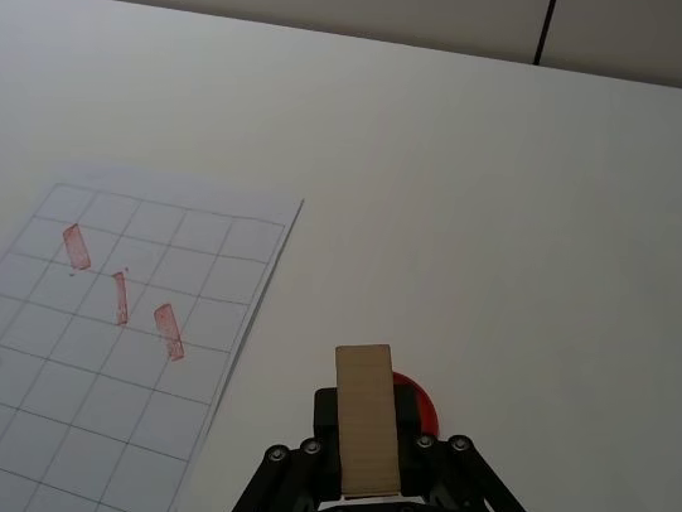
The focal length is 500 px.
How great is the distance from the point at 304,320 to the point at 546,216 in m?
0.18

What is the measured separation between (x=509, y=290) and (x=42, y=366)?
0.30 m

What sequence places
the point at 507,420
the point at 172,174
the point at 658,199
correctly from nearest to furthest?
the point at 507,420 < the point at 658,199 < the point at 172,174

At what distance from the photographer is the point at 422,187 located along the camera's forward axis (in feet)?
1.17

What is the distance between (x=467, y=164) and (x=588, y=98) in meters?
0.11

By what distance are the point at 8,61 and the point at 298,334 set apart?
41.7 centimetres

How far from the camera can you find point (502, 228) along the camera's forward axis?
333mm

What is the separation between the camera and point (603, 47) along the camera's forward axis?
37.1 cm

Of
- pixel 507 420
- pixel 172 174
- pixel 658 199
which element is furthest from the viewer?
pixel 172 174

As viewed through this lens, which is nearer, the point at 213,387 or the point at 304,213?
the point at 213,387

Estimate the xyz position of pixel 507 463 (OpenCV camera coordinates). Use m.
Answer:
(0.089, 0.111, 0.260)

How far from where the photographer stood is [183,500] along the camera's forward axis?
0.27 m

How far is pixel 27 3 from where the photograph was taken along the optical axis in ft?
1.77

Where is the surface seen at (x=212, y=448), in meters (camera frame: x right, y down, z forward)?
(-0.074, 0.110, 0.281)

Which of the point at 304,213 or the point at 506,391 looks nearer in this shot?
the point at 506,391

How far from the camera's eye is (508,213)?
0.34 metres

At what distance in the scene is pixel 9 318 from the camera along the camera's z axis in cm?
34.0

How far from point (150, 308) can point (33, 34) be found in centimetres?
36.1

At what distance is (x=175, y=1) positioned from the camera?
493 mm

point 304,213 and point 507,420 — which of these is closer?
point 507,420

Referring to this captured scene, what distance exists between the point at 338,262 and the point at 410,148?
0.359ft

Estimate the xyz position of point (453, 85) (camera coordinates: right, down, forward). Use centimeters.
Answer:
(9.0, -13.8, 40.3)

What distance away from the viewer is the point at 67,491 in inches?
10.86
